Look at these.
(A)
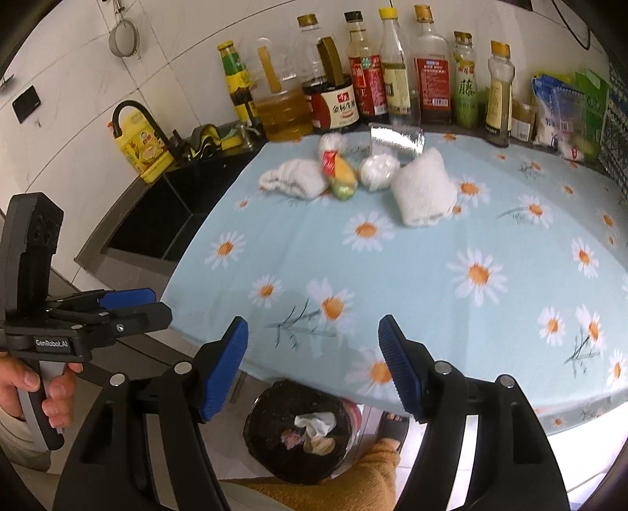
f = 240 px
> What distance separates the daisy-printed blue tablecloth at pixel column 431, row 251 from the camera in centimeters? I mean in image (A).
22.4
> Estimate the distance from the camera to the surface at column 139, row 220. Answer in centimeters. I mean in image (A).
57.6
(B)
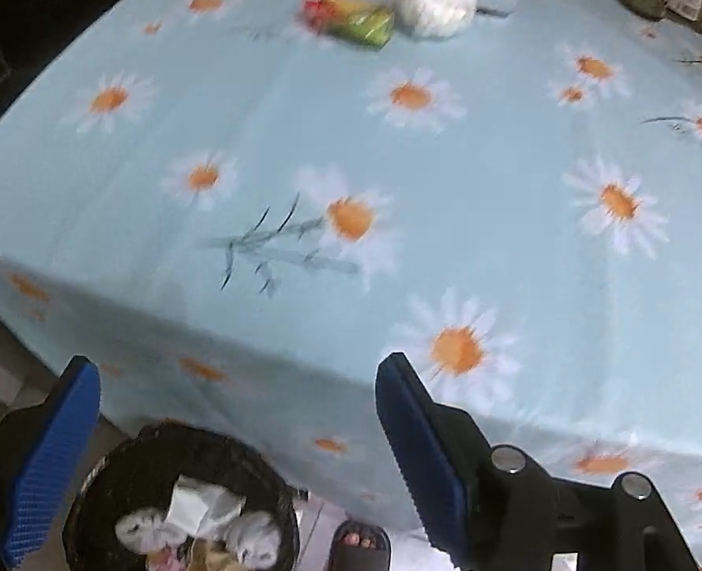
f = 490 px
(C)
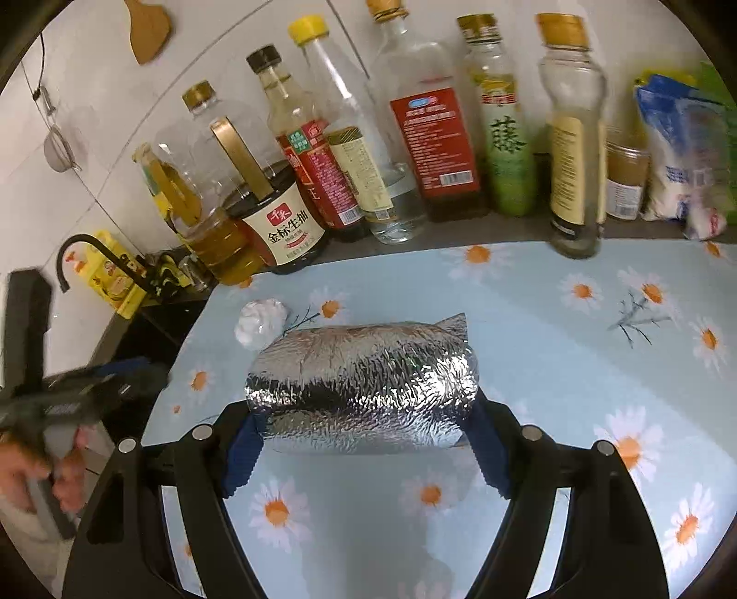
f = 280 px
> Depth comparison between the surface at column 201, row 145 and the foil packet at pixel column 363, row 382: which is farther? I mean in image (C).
surface at column 201, row 145
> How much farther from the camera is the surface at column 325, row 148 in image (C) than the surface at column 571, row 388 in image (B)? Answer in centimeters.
6.4
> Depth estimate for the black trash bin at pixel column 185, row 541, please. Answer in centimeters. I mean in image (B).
47.8
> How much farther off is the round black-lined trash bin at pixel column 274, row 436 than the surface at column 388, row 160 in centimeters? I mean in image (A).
20.9
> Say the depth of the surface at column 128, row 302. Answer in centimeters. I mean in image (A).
18.0
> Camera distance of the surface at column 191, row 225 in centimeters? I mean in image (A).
71.4
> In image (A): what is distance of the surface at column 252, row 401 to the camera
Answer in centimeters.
95.8
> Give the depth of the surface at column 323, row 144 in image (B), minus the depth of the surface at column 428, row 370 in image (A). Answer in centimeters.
16.6
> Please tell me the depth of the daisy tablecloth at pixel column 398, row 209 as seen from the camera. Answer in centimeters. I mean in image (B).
21.9
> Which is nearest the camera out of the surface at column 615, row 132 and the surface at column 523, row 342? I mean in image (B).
surface at column 523, row 342
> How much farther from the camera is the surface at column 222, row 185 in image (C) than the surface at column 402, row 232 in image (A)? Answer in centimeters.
5.8
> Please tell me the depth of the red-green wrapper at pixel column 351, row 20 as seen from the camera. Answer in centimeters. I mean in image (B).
27.6
